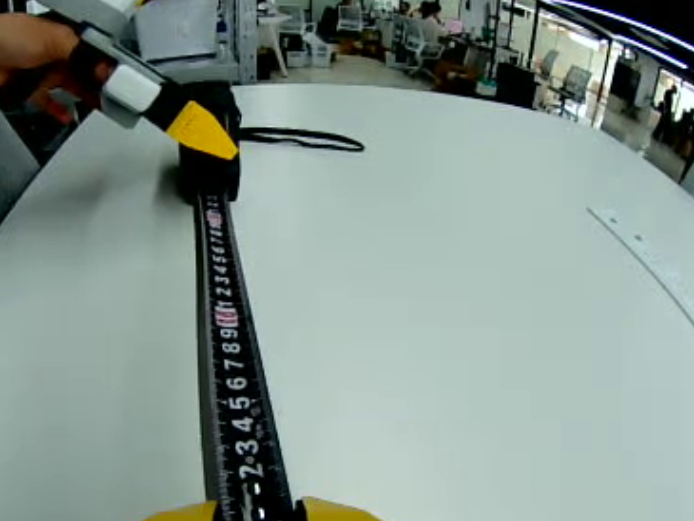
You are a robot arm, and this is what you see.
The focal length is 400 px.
Now determine: the spot at pixel (404, 158) or the spot at pixel (360, 238), which is farther from the camera?
the spot at pixel (404, 158)
How far does the spot at pixel (327, 29) lie from the point of view of this shot, in mm?
5511 millimetres
Given 700 millimetres, is the case near (213, 172) nearer the camera than that?
yes
Could you estimate how far the spot at pixel (466, 29) is from the camera, in mm?
4666 millimetres
Give me the range from the camera to the spot at pixel (457, 405). (Unit: mm)
170 millimetres
Along the viewing direction, how far away is the spot at pixel (40, 31), in mm?
170 millimetres
Estimate the real-world distance between the case near (213, 172) and the spot at pixel (404, 158). (Unit: mm)
202 millimetres
